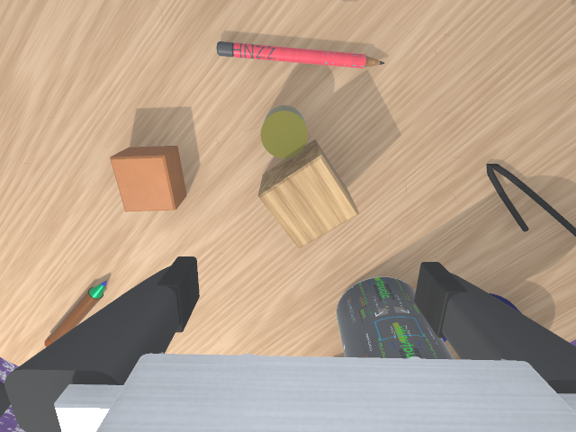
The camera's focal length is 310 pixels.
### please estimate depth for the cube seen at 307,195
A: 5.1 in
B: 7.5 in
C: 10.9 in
B: 7.5 in

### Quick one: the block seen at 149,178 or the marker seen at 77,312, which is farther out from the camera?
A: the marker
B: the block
A: the marker

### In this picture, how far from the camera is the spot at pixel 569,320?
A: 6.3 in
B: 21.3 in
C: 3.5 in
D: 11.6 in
D: 11.6 in

